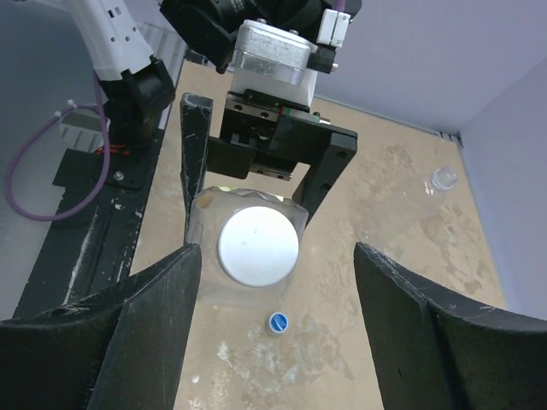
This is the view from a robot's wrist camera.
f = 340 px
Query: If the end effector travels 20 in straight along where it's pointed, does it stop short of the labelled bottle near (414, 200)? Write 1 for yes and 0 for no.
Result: 0
